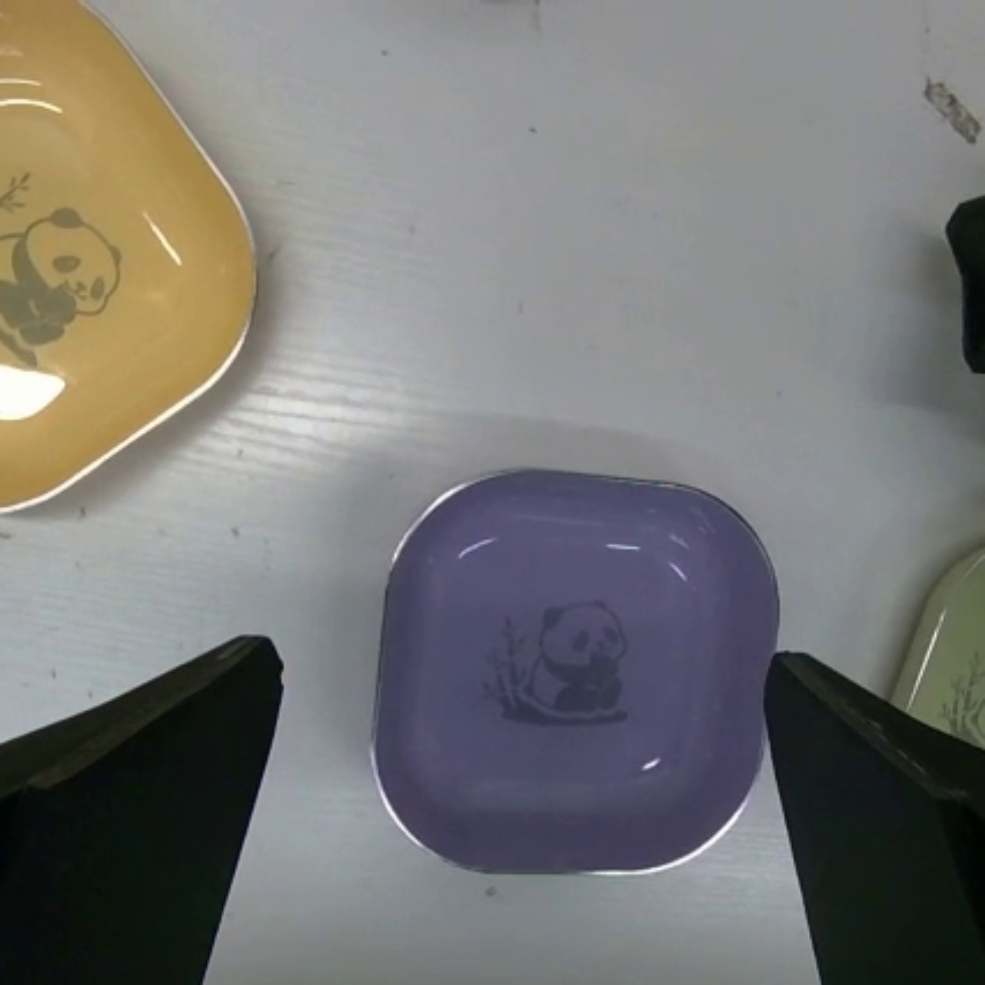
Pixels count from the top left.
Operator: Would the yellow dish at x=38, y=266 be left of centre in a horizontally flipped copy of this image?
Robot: No
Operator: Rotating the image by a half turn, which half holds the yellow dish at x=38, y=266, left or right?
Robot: Right
